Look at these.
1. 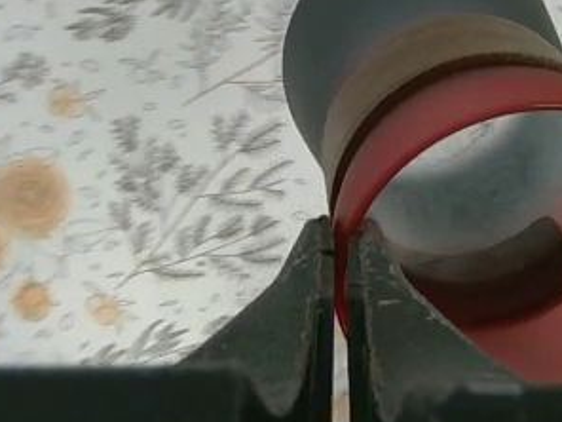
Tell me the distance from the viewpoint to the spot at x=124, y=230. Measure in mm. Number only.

386

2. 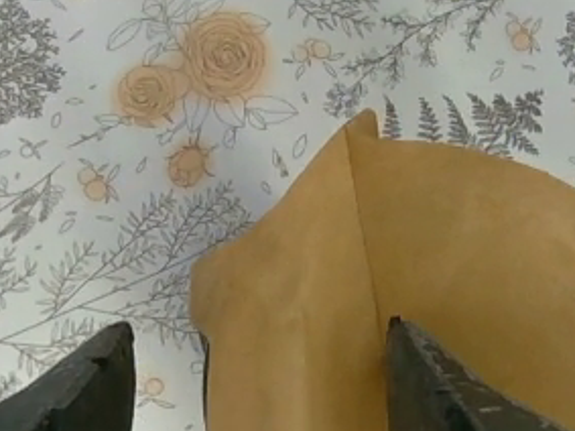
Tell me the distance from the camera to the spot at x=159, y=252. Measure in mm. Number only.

380

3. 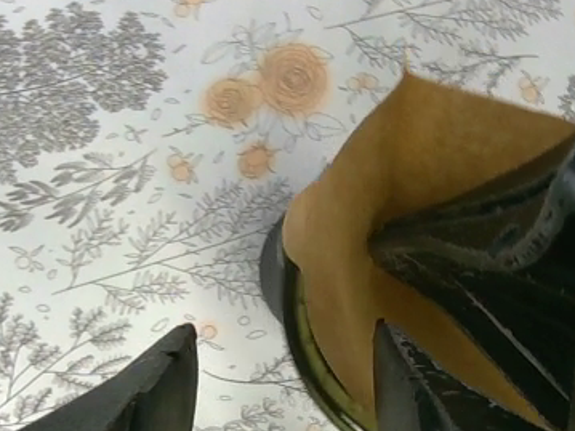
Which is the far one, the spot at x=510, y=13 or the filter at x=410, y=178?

spot at x=510, y=13

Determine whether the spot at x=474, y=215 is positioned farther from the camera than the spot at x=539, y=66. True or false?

False.

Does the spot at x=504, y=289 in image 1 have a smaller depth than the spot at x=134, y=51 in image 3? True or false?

True.

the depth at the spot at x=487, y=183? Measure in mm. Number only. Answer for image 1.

190

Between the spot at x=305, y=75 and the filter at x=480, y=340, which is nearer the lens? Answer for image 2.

filter at x=480, y=340

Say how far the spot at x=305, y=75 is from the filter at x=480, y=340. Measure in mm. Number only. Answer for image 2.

258

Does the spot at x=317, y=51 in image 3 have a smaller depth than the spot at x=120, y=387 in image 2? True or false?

False.

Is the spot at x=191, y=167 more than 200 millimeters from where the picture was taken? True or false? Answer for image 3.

True.

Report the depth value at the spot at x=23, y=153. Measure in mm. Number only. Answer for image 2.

373

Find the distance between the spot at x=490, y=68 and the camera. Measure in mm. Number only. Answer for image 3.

406

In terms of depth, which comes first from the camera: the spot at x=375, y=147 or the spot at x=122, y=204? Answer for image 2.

spot at x=375, y=147

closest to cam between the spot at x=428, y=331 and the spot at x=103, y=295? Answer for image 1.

spot at x=428, y=331

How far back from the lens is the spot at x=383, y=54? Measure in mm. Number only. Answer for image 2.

403

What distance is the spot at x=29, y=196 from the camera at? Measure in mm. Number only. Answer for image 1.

385

